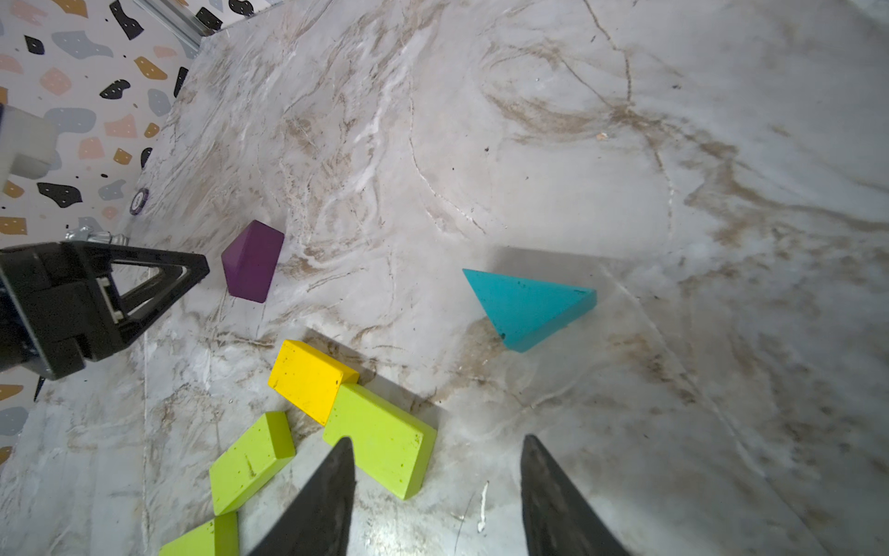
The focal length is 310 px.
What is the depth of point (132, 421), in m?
0.295
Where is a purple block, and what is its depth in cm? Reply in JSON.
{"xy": [251, 253], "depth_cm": 24.1}
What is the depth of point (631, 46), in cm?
17.2
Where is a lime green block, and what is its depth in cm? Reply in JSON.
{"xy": [393, 439], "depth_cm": 15.5}
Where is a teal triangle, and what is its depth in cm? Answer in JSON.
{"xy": [529, 307], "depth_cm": 12.9}
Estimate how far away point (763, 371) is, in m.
0.113
